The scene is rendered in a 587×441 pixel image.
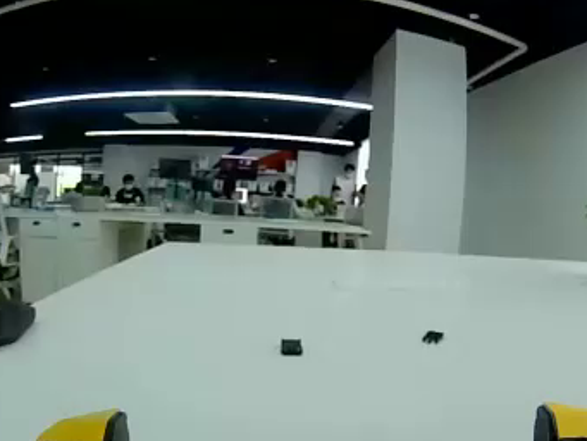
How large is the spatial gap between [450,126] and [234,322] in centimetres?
317.9

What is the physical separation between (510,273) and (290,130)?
4.70m

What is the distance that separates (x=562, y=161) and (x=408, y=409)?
3070mm

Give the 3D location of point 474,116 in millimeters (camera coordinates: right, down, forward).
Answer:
(2071, -1249, 3755)

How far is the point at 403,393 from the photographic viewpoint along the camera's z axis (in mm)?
245

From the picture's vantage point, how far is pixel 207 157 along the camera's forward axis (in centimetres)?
516.8

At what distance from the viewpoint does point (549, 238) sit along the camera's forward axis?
244.6 centimetres

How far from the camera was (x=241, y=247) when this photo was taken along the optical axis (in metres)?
1.04

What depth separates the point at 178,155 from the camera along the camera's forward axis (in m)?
5.14

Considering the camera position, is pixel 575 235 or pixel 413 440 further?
pixel 575 235

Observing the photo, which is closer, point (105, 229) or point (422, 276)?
point (422, 276)

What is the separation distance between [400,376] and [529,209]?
3.19 meters

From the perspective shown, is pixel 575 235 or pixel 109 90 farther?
pixel 109 90

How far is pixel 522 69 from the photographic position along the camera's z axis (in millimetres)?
2906

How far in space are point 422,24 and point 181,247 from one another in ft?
10.54

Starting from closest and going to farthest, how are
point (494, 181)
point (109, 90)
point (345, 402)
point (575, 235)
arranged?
point (345, 402)
point (575, 235)
point (494, 181)
point (109, 90)

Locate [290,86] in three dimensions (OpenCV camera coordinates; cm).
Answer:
(-6.6, -180.0, 469.8)

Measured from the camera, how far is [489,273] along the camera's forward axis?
2.660 ft

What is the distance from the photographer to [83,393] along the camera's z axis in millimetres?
206

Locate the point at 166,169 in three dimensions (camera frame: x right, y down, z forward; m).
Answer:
(-1.838, -0.745, 5.012)

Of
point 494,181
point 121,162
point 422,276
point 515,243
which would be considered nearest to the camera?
point 422,276

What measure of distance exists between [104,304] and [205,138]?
5055mm

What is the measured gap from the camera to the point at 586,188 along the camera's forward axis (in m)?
2.09
